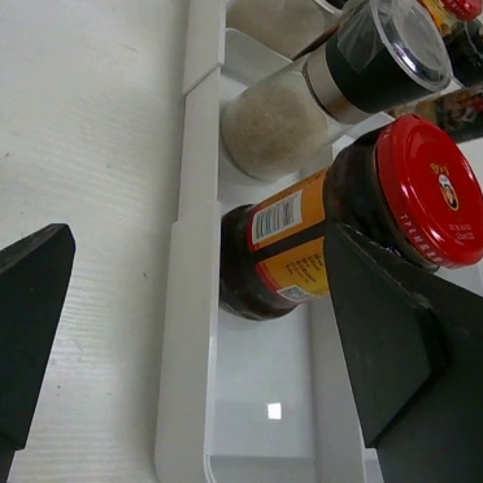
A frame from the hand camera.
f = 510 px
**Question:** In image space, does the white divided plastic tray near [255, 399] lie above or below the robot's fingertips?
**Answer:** below

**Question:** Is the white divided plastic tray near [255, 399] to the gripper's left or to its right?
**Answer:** right

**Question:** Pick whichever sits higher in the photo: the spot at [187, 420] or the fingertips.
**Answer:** the fingertips

